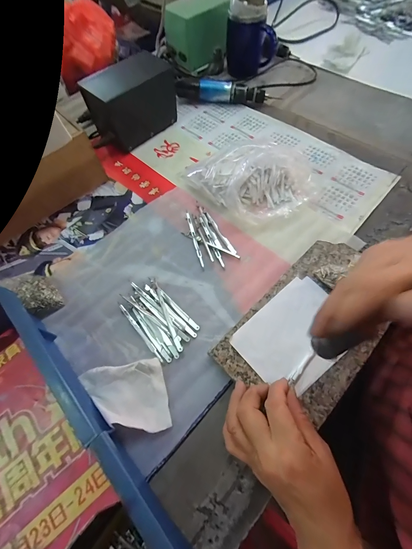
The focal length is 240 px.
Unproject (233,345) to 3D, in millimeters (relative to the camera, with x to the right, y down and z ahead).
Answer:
(32, 84, 284)

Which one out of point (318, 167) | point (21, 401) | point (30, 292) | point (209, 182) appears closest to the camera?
point (21, 401)

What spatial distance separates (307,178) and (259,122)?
0.720 ft

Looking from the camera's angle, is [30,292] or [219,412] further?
[30,292]

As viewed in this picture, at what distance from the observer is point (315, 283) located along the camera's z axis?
31.5 cm

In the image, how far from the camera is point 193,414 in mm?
277

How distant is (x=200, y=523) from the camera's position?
0.788 feet

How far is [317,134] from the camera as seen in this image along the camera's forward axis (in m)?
0.49

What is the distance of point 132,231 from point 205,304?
0.18m

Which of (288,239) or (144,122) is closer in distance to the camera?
(288,239)

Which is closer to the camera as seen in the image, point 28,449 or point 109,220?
point 28,449

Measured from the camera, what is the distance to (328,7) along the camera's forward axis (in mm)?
759

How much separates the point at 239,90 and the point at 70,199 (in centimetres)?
43.3

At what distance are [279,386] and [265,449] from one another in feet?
0.19

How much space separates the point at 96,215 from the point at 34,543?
418 millimetres

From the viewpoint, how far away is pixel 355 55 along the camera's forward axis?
2.081ft

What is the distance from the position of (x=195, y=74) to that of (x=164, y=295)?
2.050 feet

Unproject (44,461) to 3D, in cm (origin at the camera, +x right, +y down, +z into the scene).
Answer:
(-18.0, 20.8, 26.6)

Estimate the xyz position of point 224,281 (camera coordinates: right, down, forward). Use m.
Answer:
(0.027, 0.010, 0.354)

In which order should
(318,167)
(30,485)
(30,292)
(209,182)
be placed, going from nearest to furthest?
(30,485) < (30,292) < (209,182) < (318,167)

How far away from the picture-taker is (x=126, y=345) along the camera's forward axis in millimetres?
324

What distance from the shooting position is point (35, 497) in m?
0.25

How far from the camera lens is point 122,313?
13.37 inches
